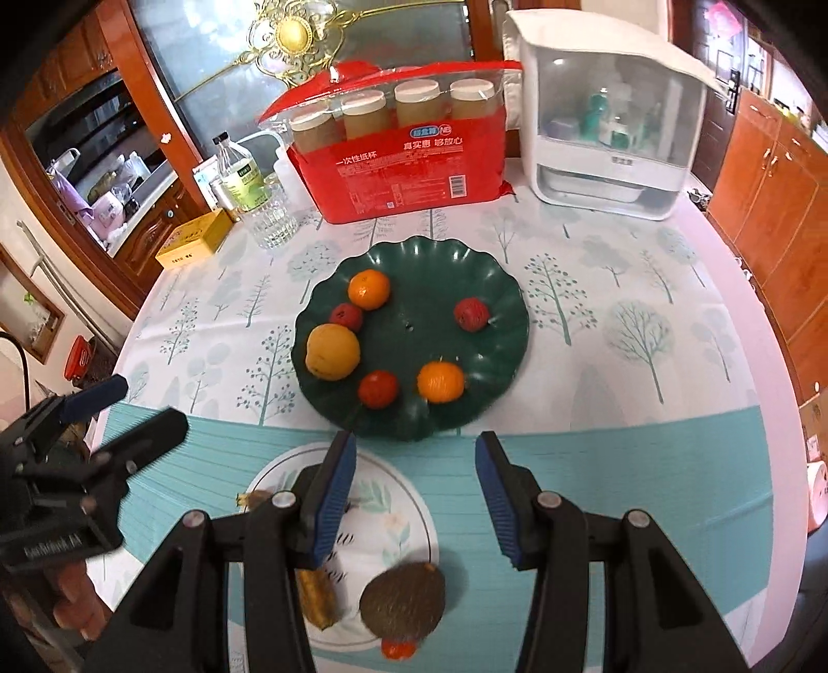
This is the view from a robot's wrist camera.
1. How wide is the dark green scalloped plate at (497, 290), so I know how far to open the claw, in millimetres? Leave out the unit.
239
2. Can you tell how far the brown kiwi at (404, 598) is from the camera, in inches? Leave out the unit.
6.4
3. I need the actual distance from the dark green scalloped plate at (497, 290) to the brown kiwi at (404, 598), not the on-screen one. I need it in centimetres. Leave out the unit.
28.9
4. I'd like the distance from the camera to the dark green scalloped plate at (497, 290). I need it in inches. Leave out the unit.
12.4
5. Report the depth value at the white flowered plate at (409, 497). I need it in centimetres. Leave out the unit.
24.9
